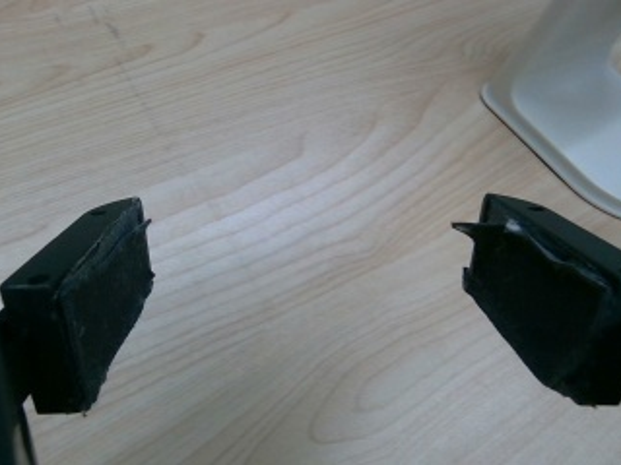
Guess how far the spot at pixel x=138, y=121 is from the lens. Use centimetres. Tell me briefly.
In this image, the depth of the spot at pixel x=138, y=121 is roughly 21.5 cm.
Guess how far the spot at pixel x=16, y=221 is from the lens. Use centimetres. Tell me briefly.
In this image, the depth of the spot at pixel x=16, y=221 is roughly 17.5 cm.
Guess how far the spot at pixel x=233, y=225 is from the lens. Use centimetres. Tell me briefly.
In this image, the depth of the spot at pixel x=233, y=225 is roughly 19.6 cm.
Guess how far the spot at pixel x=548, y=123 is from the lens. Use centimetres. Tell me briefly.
In this image, the depth of the spot at pixel x=548, y=123 is roughly 25.9 cm.
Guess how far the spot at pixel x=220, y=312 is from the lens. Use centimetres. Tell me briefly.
In this image, the depth of the spot at pixel x=220, y=312 is roughly 17.4 cm.
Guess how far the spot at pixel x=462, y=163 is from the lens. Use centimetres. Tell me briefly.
In this image, the depth of the spot at pixel x=462, y=163 is roughly 24.5 cm.
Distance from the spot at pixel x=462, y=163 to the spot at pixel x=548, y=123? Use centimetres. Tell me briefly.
From the spot at pixel x=548, y=123 to the spot at pixel x=462, y=163 it is 6.2 cm.
